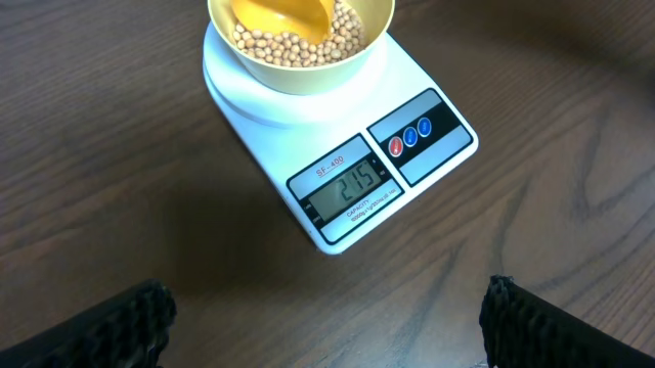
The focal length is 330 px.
Planning a pinch grasp: is the display narrower than the 10 mm finger gap? (yes/no)
no
